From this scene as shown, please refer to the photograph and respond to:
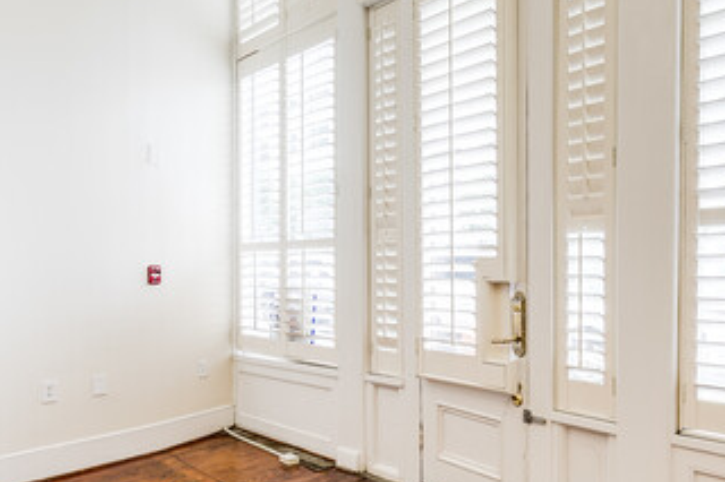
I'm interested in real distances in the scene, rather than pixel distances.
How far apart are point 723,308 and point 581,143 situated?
0.84 m

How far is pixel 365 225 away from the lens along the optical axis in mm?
3535

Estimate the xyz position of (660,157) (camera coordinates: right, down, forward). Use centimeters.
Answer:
(106, -29, 214)

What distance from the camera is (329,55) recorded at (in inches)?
156

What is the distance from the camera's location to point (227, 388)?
465cm

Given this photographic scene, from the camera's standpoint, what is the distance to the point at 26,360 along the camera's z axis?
3744mm

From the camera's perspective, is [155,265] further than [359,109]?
Yes

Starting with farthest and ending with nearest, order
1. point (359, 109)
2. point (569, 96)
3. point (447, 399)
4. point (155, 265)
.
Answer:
point (155, 265) → point (359, 109) → point (447, 399) → point (569, 96)

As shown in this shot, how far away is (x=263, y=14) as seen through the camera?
181 inches

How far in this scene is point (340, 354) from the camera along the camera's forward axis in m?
3.64

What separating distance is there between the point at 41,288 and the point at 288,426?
165cm

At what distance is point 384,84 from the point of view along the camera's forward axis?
347 centimetres

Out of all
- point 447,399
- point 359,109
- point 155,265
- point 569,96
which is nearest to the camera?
point 569,96

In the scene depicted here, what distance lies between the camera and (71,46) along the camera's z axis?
4.06 m

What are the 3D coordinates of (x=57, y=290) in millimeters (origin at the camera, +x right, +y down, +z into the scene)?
(-1744, 319, 3899)

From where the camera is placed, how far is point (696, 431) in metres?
2.00

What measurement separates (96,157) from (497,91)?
2569mm

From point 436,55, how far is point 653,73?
3.83 feet

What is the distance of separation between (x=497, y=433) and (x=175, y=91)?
3.16 m

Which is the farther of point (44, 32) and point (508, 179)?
point (44, 32)

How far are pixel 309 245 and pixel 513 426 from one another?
1.85 meters

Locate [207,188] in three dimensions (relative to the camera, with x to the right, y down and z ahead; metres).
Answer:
(-1.05, -0.33, 4.65)

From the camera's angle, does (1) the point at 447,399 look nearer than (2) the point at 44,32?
Yes
